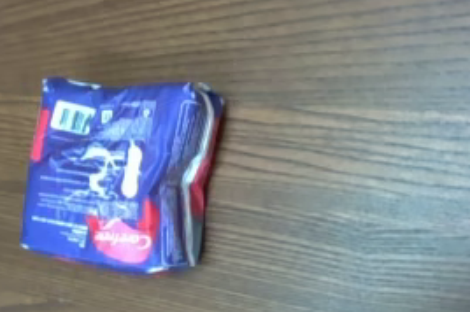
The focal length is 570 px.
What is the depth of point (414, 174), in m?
0.352
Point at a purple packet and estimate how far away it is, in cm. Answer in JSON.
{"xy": [123, 142], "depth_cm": 37.1}
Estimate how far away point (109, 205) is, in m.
0.372
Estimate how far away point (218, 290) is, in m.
0.399
